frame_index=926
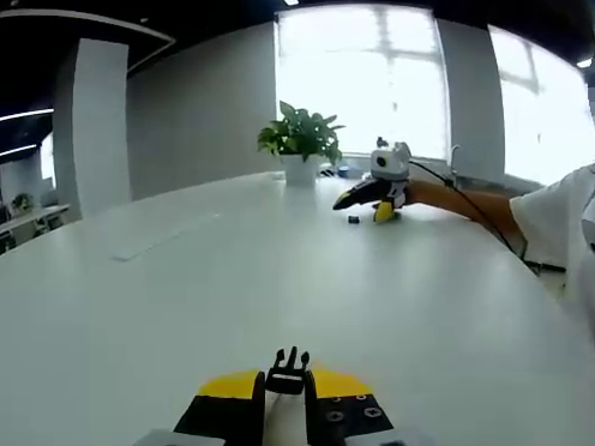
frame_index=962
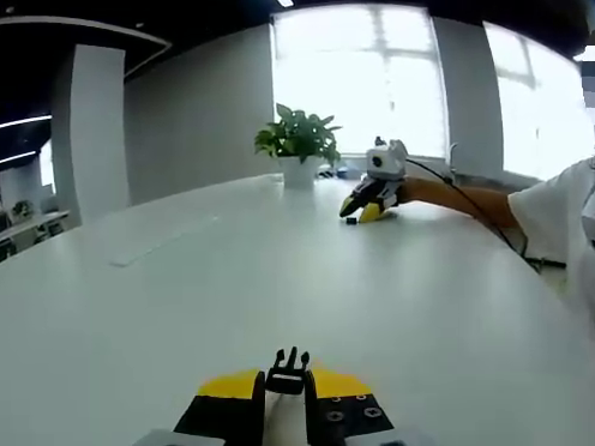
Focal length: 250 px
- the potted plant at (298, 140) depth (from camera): 102.3 centimeters
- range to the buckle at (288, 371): 11.4 centimeters
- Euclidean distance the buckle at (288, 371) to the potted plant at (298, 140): 100.0 centimeters
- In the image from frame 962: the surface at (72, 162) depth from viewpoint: 177.4 centimeters
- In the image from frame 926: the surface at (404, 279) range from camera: 24.8 centimeters
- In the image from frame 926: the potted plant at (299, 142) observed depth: 102.1 centimeters
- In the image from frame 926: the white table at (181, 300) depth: 21.0 centimeters
